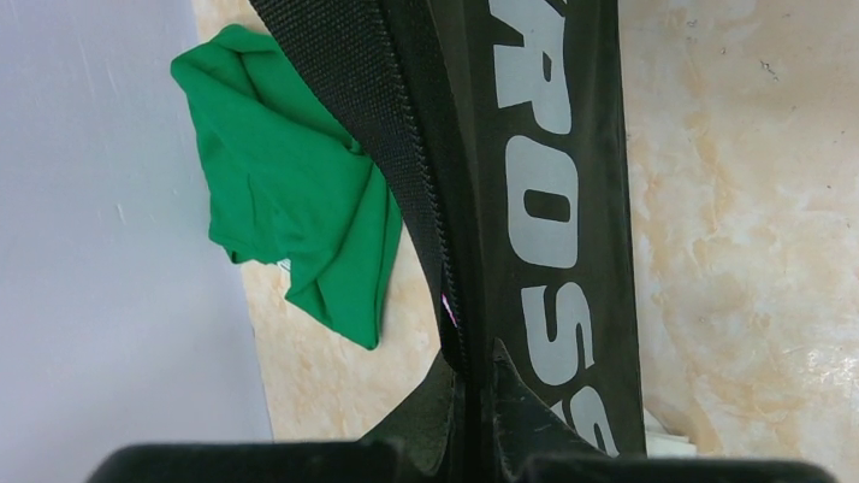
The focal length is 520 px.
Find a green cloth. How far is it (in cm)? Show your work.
Pixel: (303, 206)
Endpoints: (176, 58), (382, 311)
Size in the image = √((382 - 176)² + (311 - 58)²) = 326 px
Physical size ≈ 24.6 cm
Distance from the camera = focal length · physical size / size in the image = 520 · 24.6 / 326 = 39.2 cm
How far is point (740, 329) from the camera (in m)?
0.262
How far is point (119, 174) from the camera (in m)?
0.466
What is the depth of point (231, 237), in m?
0.515
